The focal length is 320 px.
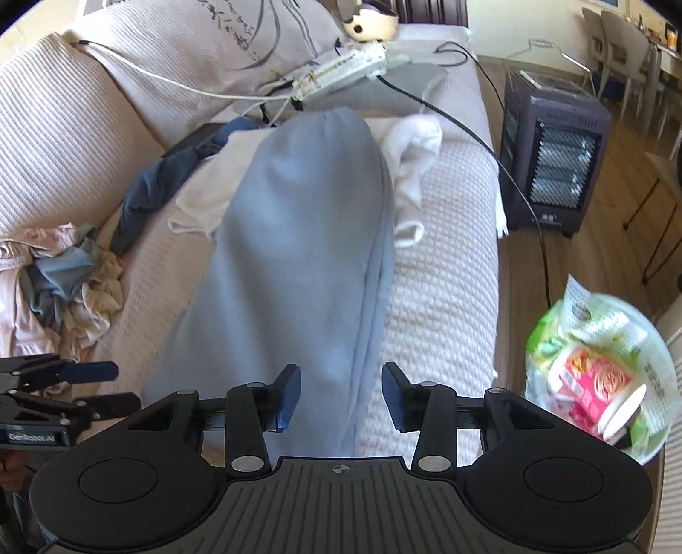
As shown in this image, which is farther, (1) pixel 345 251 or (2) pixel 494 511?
(1) pixel 345 251

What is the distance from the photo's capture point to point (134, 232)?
41.5 centimetres

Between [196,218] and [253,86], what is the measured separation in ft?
1.985

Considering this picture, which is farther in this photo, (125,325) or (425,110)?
(425,110)

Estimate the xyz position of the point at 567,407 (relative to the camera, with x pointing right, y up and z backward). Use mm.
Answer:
(288, -143, -316)

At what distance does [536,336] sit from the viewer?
350mm

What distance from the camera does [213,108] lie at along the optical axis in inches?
25.02

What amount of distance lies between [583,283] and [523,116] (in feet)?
1.515

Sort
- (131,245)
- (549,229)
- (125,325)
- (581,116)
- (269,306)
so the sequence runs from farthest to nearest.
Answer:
(549,229), (581,116), (131,245), (125,325), (269,306)

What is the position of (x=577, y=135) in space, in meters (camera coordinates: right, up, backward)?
(0.558, 0.381, -0.533)

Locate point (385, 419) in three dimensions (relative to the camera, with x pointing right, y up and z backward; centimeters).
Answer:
(3.1, -8.9, -21.5)

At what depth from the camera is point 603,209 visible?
822mm

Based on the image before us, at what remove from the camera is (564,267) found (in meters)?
0.724

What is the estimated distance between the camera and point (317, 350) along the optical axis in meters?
0.216

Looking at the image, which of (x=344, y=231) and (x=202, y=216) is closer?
(x=344, y=231)

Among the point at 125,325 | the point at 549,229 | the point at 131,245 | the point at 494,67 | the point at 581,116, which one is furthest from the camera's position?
the point at 494,67

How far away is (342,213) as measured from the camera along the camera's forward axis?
261mm

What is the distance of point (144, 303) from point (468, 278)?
370 millimetres

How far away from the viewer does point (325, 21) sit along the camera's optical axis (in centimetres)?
106.3

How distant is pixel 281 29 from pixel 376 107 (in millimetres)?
833

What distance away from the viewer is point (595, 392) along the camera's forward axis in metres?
0.275

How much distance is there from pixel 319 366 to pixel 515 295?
0.658 meters

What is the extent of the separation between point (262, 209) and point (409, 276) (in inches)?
5.89
